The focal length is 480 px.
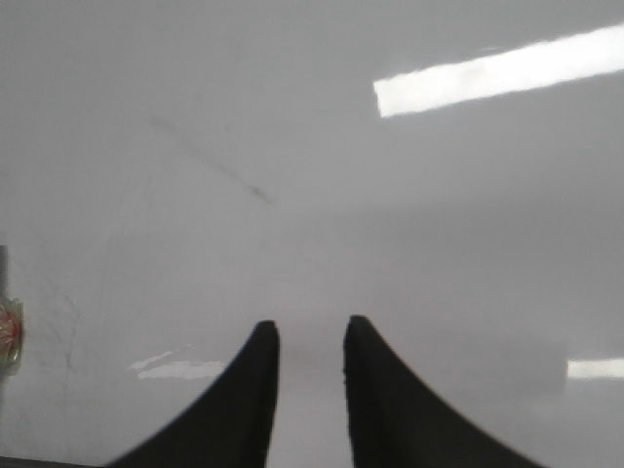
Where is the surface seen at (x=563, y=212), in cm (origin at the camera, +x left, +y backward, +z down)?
(-11.9, -23.2, -0.6)

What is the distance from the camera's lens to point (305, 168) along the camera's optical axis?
280mm

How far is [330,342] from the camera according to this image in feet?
0.857

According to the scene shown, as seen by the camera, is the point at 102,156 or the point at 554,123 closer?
the point at 554,123

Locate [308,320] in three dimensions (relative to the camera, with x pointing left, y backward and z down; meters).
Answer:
(0.004, -0.267, 0.054)

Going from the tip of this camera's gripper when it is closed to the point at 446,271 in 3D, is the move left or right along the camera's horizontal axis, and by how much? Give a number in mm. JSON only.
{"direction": "right", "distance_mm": 66}

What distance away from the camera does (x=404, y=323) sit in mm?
249

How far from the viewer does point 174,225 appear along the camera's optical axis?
11.95 inches

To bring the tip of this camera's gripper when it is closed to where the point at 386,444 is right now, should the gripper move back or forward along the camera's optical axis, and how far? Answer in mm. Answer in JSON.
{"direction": "back", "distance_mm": 37}

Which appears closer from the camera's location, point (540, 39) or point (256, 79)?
point (540, 39)

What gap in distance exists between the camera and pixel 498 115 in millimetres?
248

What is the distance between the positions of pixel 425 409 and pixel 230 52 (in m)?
0.280

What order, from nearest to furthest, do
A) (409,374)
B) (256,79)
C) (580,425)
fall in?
(409,374)
(580,425)
(256,79)

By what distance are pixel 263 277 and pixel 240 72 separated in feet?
0.428

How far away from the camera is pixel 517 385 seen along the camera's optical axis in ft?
0.751

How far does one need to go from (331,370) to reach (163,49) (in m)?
0.237

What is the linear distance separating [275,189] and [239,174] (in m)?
0.027

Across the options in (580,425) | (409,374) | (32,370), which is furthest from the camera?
(32,370)

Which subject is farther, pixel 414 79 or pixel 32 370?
pixel 32 370

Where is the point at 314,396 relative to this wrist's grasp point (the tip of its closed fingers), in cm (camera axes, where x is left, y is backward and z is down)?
(0.1, -14.3, 6.2)

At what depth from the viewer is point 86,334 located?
31.3 cm

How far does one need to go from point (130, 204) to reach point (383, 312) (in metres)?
0.181

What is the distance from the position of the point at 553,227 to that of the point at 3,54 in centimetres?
41.0

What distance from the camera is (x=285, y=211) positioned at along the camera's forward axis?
11.04 inches

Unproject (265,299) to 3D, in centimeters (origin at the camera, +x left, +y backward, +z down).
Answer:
(2.9, -27.7, 4.4)

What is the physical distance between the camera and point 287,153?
0.934 ft

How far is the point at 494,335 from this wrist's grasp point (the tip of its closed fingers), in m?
0.148
